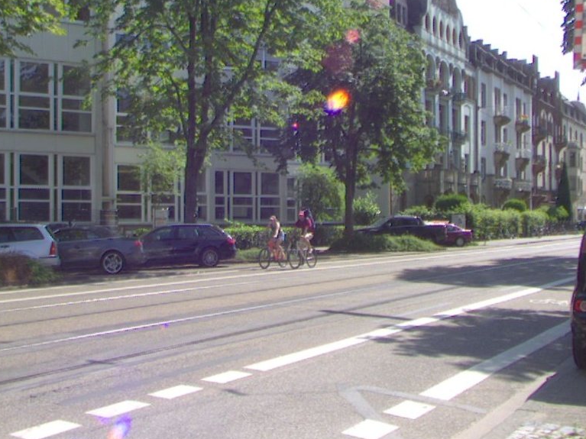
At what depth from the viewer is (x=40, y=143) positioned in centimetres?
3036

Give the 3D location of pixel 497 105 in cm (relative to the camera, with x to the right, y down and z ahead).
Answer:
(2076, -1119, 7908)

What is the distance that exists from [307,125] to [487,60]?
47.8 meters

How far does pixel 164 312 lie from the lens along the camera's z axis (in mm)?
11481

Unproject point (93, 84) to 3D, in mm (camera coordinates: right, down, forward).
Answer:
(-8623, -5621, 31686)

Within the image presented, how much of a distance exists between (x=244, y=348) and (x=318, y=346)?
2.98 ft

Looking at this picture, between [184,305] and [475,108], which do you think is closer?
[184,305]

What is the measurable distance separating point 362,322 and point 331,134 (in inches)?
973

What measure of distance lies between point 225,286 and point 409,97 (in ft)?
86.6

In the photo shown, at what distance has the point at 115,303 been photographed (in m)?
12.8

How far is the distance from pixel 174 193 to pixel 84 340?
96.5 ft

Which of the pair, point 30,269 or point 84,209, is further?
point 84,209

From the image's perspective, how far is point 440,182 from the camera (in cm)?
5953

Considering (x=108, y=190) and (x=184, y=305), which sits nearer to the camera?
(x=184, y=305)

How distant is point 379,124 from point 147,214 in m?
12.9

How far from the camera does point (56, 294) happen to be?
1463 centimetres

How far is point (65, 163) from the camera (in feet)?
109

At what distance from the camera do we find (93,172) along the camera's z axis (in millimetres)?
31684

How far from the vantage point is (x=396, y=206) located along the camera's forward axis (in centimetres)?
5713

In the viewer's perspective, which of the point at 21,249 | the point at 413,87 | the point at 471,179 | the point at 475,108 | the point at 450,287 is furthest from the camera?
the point at 475,108

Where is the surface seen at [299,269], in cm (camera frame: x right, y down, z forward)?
(18, 147, 2338)

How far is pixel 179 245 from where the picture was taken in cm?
2408

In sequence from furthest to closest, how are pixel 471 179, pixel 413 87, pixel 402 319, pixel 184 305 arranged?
pixel 471 179
pixel 413 87
pixel 184 305
pixel 402 319
